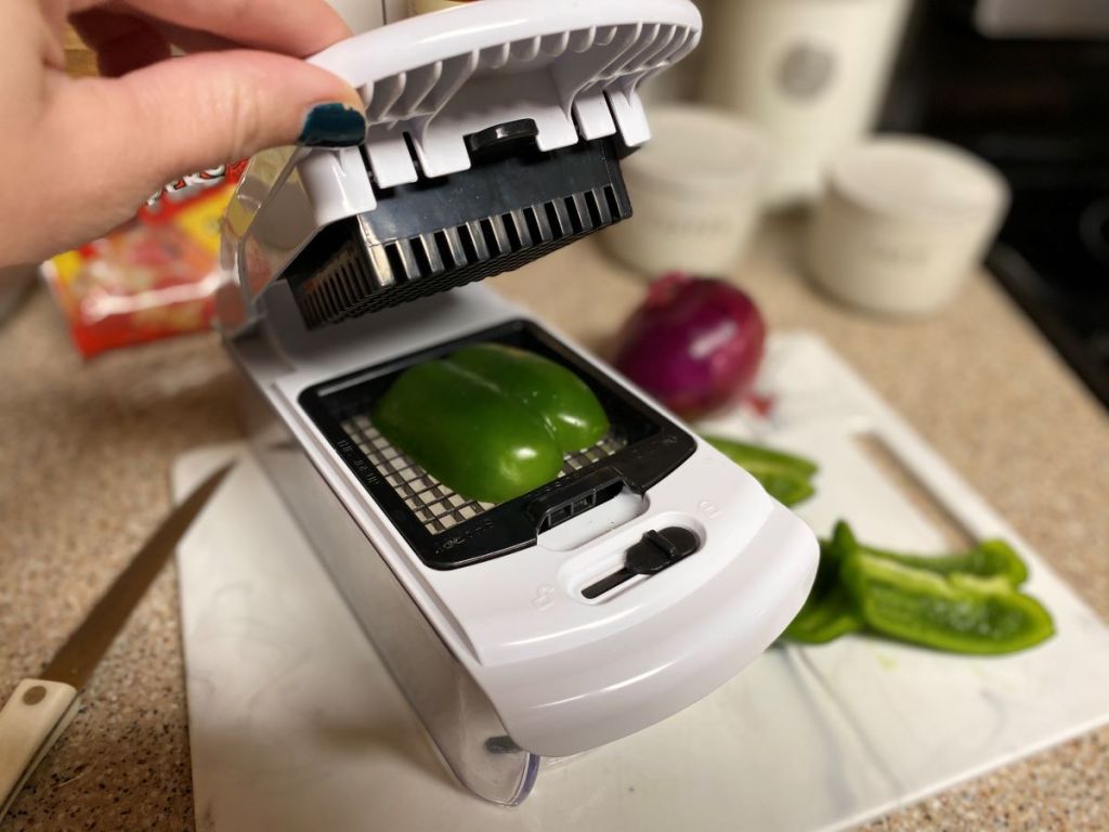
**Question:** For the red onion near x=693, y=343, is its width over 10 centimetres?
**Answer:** Nope

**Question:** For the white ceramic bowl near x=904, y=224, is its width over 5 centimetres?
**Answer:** Yep

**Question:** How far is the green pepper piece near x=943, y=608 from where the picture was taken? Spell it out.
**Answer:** Fifty centimetres

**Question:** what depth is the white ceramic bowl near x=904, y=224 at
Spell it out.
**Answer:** Sixty-three centimetres

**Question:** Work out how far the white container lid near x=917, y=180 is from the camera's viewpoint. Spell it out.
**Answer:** Sixty-six centimetres

